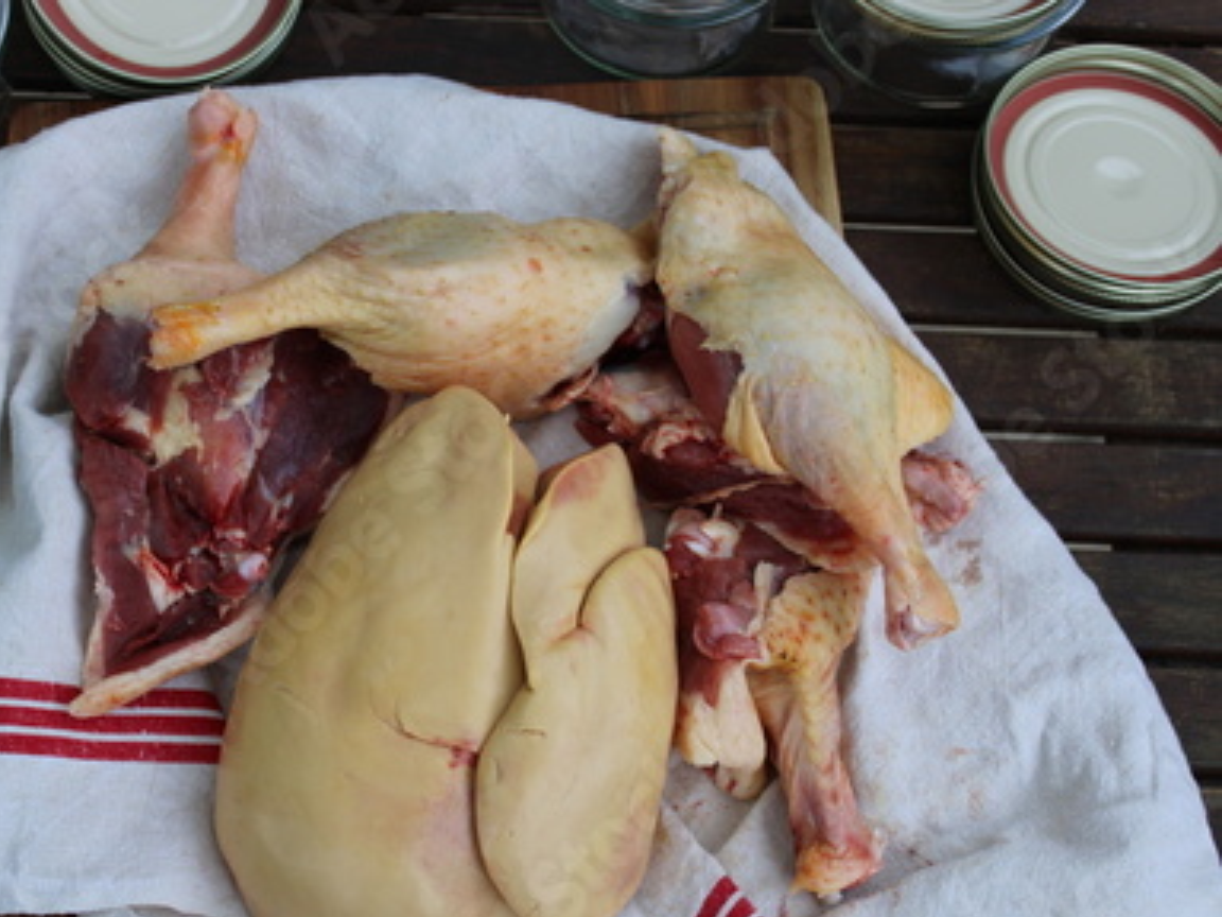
The raw duck meat at (198, 437) width? Answer in cm. Tell me briefly.
Edge to edge, the raw duck meat at (198, 437) spans 9.1 cm.
I need the length of the raw duck meat at (198, 437). Answer in cm. Tell me briefly.
A ruler laid along the raw duck meat at (198, 437) would read about 18.9 cm.
depth from camera for the raw duck meat at (198, 437)
Answer in cm. Tell me briefly.
The z-distance from the camera to the raw duck meat at (198, 437) is 91.2 cm.
